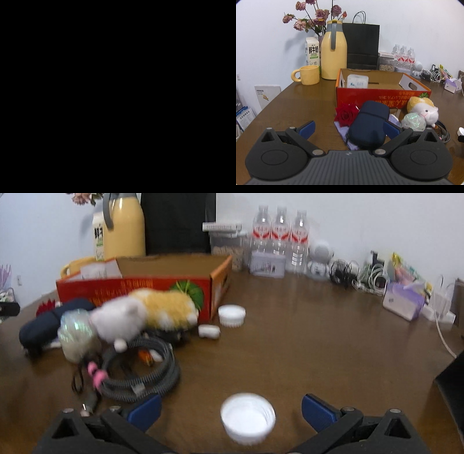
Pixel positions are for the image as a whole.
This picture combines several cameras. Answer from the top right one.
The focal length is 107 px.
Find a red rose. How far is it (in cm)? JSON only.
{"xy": [346, 113], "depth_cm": 22.8}
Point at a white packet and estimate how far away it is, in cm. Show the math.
Position in the image: (357, 81)
Opposite edges: (347, 80), (368, 82)
Apparent span = sqrt((368 - 347)**2 + (82 - 80)**2) = 21 px
True span ~ 6.4 cm
Depth = focal length * true span / apparent span = 107 * 6.4 / 21 = 32.6 cm
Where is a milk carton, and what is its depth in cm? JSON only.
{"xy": [312, 52], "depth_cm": 55.1}
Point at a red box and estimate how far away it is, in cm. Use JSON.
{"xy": [383, 96], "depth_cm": 28.9}
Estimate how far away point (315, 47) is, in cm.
54.9
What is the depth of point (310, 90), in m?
0.419
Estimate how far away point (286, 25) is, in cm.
59.7
